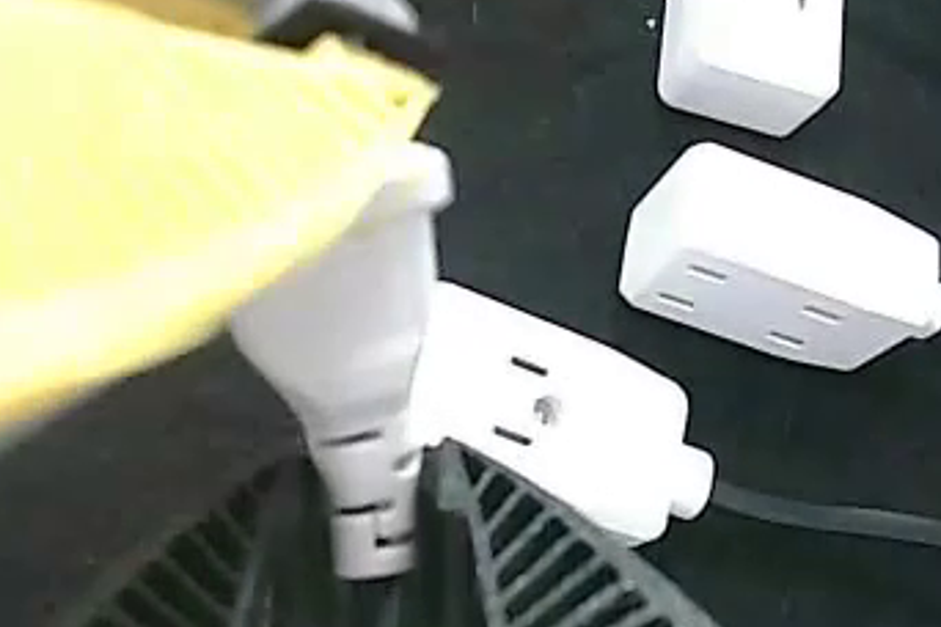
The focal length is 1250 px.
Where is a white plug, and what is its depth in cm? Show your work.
Pixel: (752, 251)
Edges: (761, 351), (819, 184)
Size in the image = √((819 − 761)² + (351 − 184)²) = 177 px
True size ≈ 3.2 cm
Depth = focal length × true size / size in the image = 1250 × 3.2 / 177 = 22.6 cm
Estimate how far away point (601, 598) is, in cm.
9.9
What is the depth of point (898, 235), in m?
0.214
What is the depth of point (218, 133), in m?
0.074
